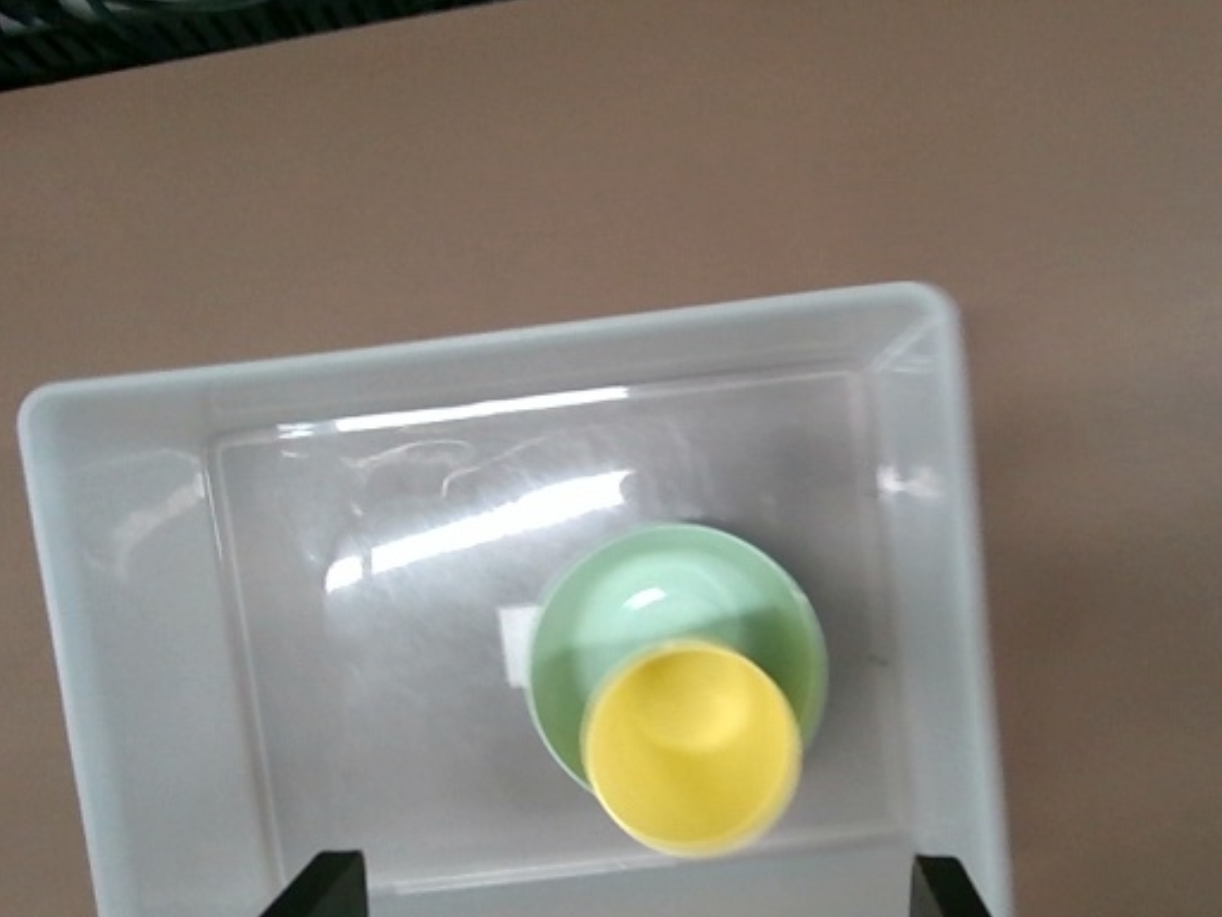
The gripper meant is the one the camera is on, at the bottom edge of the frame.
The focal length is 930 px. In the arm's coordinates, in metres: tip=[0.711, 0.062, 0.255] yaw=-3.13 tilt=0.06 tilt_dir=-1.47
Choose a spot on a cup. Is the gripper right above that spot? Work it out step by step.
Cup: at (691, 749)
Going straight down, the gripper lands at: (675, 710)
Gap right in the picture ≈ 0.006 m
Gap up in the picture ≈ -0.015 m
Picture right, in the arm's axes = (cos(yaw), sin(yaw)) = (cos(-3.13), sin(-3.13)) = (-1.000, -0.012)
Picture up, in the arm's axes = (-sin(yaw), cos(yaw)) = (0.012, -1.000)
Move = gap right × picture right + gap up × picture up = 0.006 × (-1.000, -0.012) + (-0.015) × (0.012, -1.000) = (-0.006, 0.015) m
New position = tip + move = (0.711, 0.062) + (-0.006, 0.015) = (0.705, 0.077) m
Length of the move = √((-0.006)² + 0.015²) = 0.016 m
Lined up (within 0.02 m)? 0.016 < 0.02, so yes
